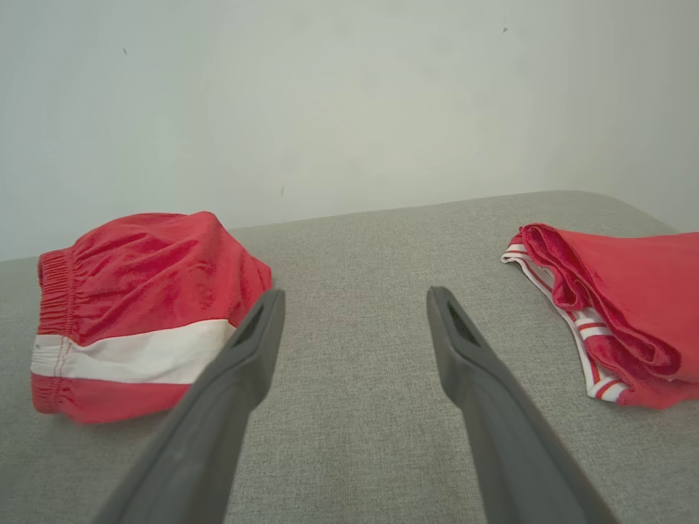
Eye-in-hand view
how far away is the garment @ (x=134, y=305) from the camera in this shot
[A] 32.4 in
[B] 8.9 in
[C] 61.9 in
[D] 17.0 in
[B] 8.9 in
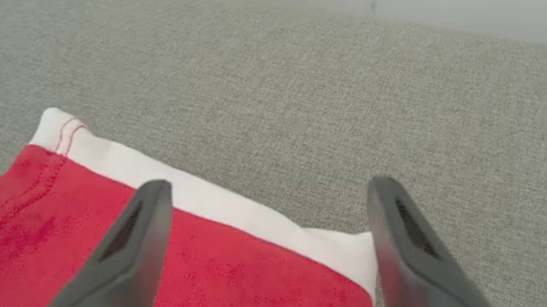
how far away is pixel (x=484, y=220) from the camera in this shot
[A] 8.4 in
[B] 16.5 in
[A] 8.4 in
